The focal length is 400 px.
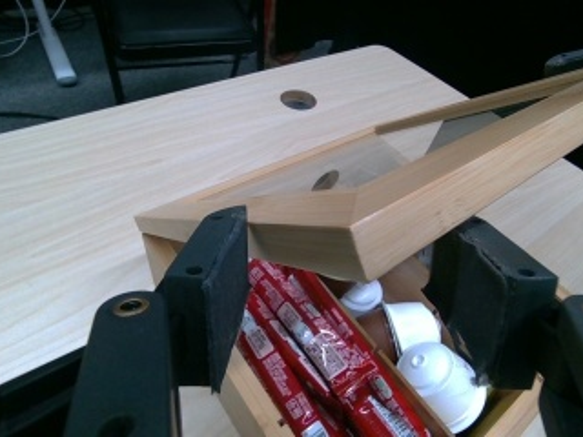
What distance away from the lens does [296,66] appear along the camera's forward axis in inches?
23.57

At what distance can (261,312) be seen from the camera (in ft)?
0.80

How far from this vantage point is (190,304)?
0.236ft

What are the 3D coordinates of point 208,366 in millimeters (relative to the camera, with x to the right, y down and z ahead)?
(-16, 28, 76)

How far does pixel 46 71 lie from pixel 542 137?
187.5cm

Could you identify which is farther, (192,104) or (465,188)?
(192,104)

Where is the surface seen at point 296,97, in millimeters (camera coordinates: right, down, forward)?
(7, -170, 554)

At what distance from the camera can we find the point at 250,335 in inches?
9.01

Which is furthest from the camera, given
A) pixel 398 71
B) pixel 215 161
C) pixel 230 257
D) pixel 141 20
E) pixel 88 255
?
pixel 141 20

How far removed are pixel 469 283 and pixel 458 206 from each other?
18 mm

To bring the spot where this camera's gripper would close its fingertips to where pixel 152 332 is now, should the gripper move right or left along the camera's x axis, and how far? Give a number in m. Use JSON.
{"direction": "left", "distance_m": 0.036}

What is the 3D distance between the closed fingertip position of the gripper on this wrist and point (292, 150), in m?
0.36

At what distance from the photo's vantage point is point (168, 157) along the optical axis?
43.0cm

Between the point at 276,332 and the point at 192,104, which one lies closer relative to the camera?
the point at 276,332

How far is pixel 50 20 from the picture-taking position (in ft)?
5.53

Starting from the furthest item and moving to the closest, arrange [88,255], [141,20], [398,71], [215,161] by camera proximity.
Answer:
1. [141,20]
2. [398,71]
3. [215,161]
4. [88,255]

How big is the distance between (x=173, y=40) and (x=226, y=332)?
114.5 centimetres

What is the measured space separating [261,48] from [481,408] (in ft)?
3.77

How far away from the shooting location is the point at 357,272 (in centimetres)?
8.2

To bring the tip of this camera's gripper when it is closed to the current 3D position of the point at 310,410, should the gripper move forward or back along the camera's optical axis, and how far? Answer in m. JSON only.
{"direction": "forward", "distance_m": 0.096}

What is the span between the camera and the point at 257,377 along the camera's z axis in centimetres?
22.2

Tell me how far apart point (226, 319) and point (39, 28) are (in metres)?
2.06

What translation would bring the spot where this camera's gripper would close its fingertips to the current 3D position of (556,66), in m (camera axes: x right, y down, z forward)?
(0.151, -0.102, 0.125)

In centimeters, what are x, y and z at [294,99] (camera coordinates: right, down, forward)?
(0.4, -16.7, 55.3)

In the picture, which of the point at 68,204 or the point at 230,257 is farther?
the point at 68,204

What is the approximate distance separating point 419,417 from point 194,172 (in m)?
0.31

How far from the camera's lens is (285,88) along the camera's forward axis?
1.815 ft
